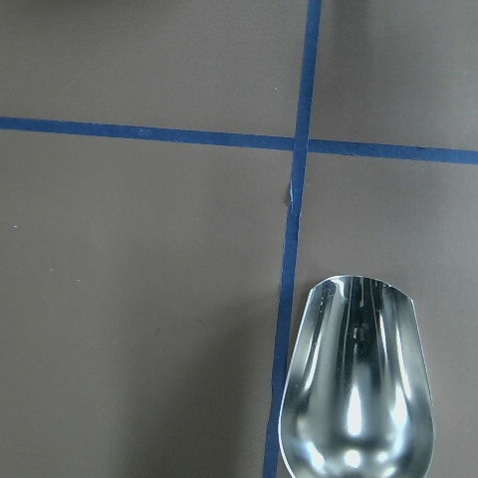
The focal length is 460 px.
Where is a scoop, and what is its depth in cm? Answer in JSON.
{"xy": [357, 410], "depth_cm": 30.9}
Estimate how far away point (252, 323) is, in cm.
34.1
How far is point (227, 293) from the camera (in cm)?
34.4
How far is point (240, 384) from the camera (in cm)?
33.8
